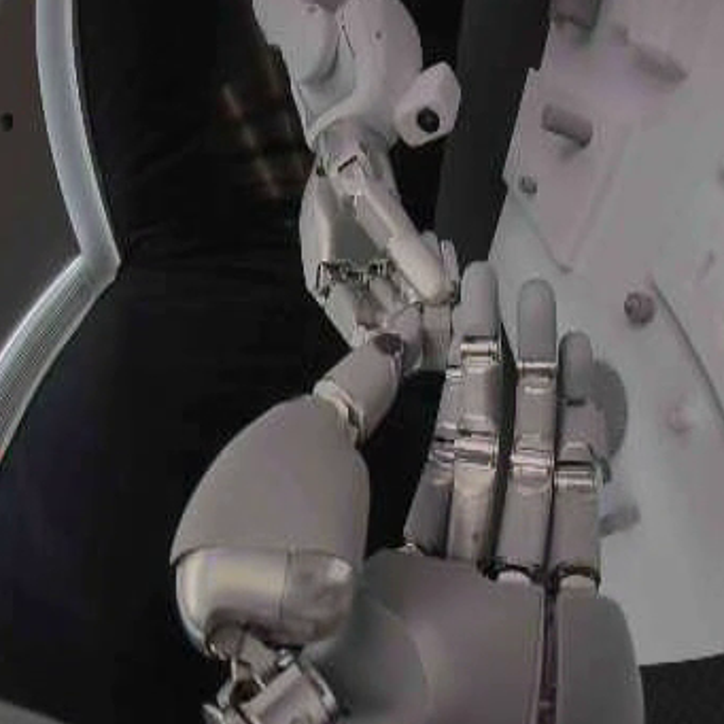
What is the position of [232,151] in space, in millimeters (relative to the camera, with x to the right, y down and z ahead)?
(-600, -767, 1121)

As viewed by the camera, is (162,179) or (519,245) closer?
(519,245)

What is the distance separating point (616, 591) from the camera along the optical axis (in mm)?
113

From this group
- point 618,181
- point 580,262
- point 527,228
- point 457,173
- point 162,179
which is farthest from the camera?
point 162,179

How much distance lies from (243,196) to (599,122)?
1456mm

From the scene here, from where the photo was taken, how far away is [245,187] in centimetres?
123.6

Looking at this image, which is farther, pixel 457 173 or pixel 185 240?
pixel 185 240

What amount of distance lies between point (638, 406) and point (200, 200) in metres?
1.686

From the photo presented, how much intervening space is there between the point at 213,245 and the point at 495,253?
155.9 centimetres

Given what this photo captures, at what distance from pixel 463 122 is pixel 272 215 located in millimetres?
1104

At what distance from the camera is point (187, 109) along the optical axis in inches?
38.04

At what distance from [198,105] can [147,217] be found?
69.8cm

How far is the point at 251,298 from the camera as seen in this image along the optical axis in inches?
48.07

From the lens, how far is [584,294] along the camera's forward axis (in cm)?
17.2

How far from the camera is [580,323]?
17.9 centimetres

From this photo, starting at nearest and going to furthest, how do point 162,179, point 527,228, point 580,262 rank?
point 580,262 < point 527,228 < point 162,179

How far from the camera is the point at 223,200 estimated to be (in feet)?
4.210

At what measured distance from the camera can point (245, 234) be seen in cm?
140.1

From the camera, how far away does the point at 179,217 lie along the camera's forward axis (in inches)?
53.22

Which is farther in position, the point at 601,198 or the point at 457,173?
the point at 457,173

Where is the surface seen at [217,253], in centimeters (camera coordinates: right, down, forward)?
(-80.6, -48.6, 145.7)

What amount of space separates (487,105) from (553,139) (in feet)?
0.699

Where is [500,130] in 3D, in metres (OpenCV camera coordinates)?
(0.171, -0.245, 0.300)
